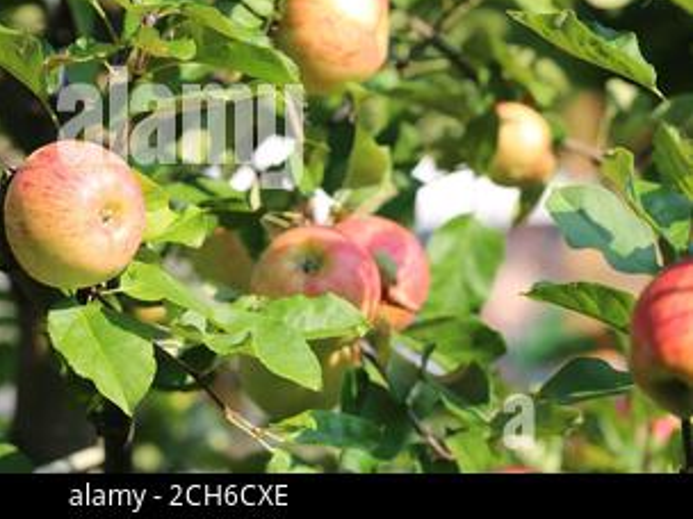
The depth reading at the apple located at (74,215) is 1.11 m.
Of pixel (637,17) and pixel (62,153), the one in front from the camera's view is pixel (62,153).
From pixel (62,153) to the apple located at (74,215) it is 0.04 m.
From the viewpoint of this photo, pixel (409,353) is 1.38 m away.
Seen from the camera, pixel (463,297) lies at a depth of 1.46 m.
